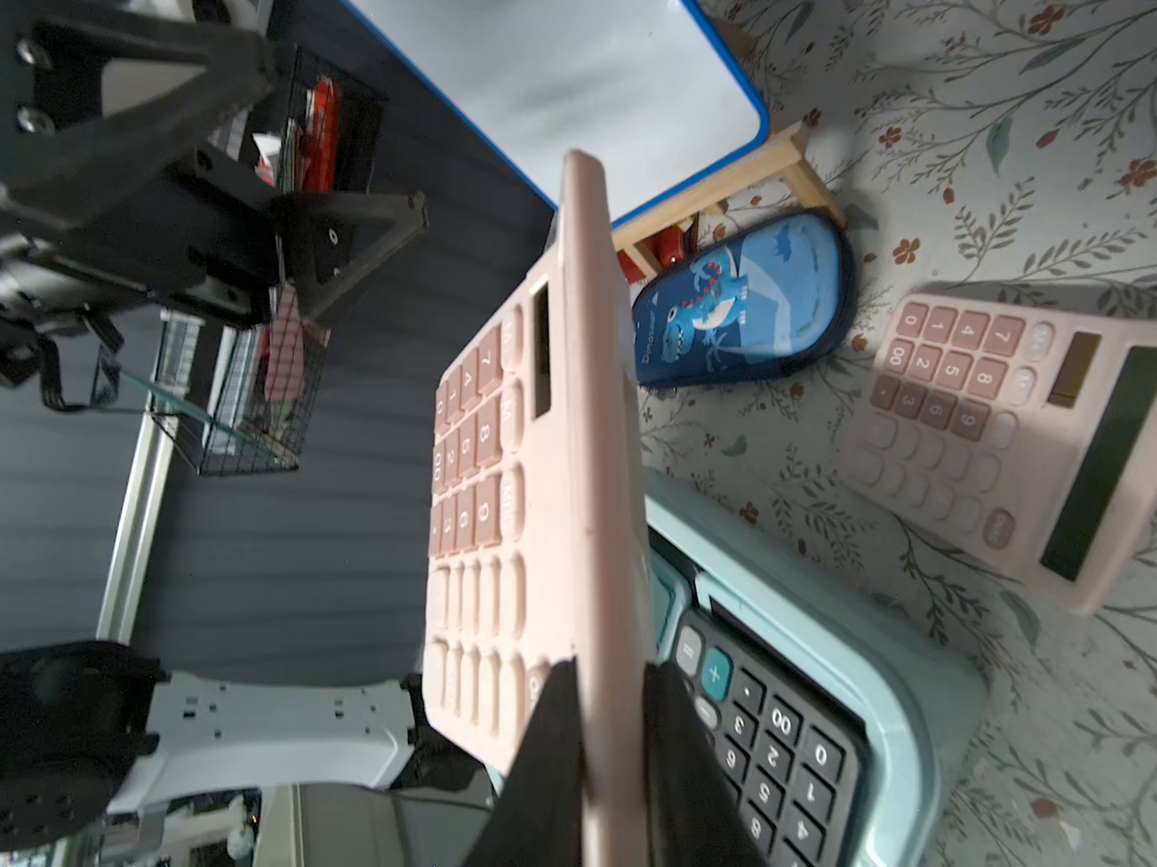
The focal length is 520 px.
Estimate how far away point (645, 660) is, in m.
0.083
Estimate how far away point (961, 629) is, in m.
0.285
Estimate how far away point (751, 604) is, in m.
0.216
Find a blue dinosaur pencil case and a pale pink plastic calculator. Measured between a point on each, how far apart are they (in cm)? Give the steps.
Blue dinosaur pencil case: pixel (749, 310), depth ≈ 38.9 cm
Pale pink plastic calculator: pixel (1014, 433), depth ≈ 26.0 cm
Gap across the image ≈ 12.6 cm
Depth gap = 38.9 − 26.0 = 12.9 cm
Distance = √(gap across the image² + depth gap²) = √(12.6² + 12.9²) = 18.0 cm
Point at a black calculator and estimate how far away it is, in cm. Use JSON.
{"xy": [786, 738], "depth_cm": 22.6}
